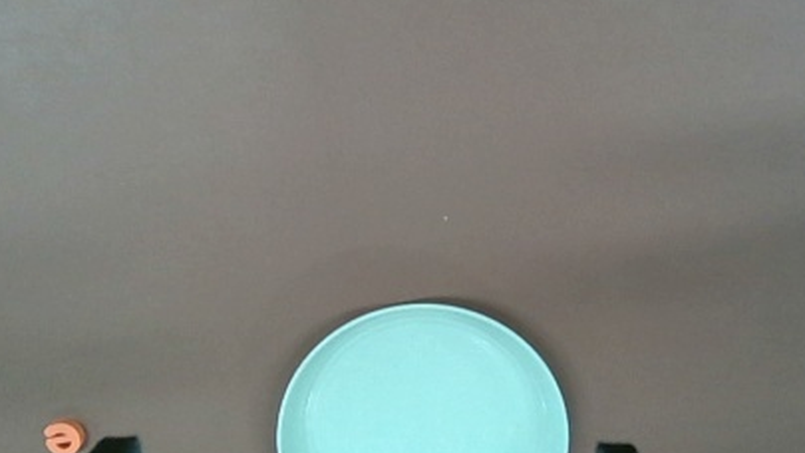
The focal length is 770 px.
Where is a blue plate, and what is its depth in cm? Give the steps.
Location: (424, 420)
Edge pixels: (277, 438), (567, 438)
Apparent size = 567 - 277 = 290 px
True size ~ 19.8 cm
Distance = focal length * true size / apparent size = 770 * 19.8 / 290 = 52.6 cm
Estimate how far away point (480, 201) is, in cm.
51.7
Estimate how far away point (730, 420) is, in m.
0.542
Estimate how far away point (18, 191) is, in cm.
51.9
